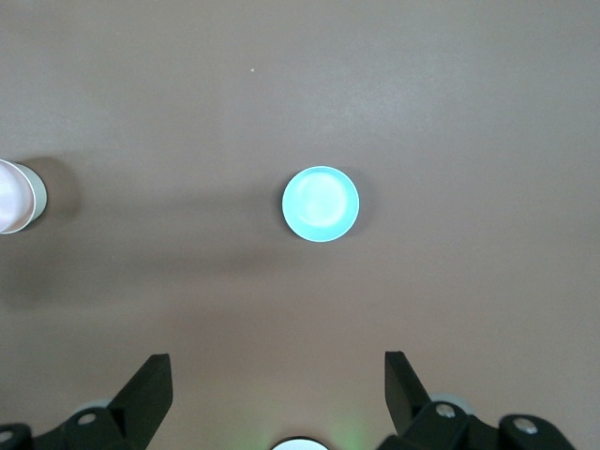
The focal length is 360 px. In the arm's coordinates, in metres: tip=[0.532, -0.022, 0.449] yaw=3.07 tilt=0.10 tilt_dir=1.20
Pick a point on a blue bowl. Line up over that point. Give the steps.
Blue bowl: at (320, 196)
Where the gripper would land: (301, 204)
Offset right in the picture ≈ 0.031 m
Offset up in the picture ≈ 0.013 m
Picture right, in the arm's axes = (cos(yaw), sin(yaw)) = (cos(3.07), sin(3.07)) = (-0.997, 0.072)
Picture up, in the arm's axes = (-sin(yaw), cos(yaw)) = (-0.072, -0.997)
Move = offset right * picture right + offset up * picture up = 0.031 * (-0.997, 0.072) + 0.013 * (-0.072, -0.997) = (-0.032, -0.011) m
Target = tip + move = (0.532, -0.022) + (-0.032, -0.011) = (0.500, -0.033) m
Distance to move = sqrt((-0.032)^2 + (-0.011)^2) = 0.034 m
Lined up already (within 0.02 m)? 0.034 >= 0.02, so no
